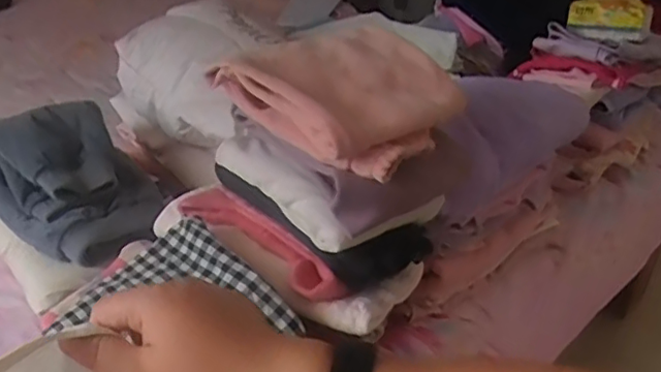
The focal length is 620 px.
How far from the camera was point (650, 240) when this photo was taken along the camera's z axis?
1139mm

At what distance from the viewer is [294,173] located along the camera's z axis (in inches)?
25.42

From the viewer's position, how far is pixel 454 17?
1.25 m

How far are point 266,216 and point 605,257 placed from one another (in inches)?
24.45

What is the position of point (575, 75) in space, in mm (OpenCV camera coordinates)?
(415, -186, 1054)

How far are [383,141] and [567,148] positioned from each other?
0.57m

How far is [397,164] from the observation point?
0.57m

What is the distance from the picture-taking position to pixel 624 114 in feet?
3.62

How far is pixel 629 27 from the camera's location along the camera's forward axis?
1.03 m

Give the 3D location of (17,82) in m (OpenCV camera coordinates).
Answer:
(-0.742, -0.246, 1.475)

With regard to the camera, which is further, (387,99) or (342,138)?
(387,99)

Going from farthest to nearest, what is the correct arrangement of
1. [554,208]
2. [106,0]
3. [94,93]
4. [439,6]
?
[106,0]
[94,93]
[439,6]
[554,208]

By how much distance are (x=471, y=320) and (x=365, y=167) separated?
37.5 centimetres

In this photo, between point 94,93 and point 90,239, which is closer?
point 90,239

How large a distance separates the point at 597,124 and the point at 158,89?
715 millimetres

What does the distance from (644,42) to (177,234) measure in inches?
32.69

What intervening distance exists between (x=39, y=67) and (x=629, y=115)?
132.6 centimetres

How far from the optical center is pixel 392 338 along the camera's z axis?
785mm

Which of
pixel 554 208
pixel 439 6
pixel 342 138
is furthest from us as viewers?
pixel 439 6

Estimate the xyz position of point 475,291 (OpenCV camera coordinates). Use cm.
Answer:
(20.2, 14.8, 86.9)

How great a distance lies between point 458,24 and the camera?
127.1 centimetres

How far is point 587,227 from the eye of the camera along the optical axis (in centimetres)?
102.5

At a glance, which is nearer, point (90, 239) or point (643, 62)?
point (90, 239)
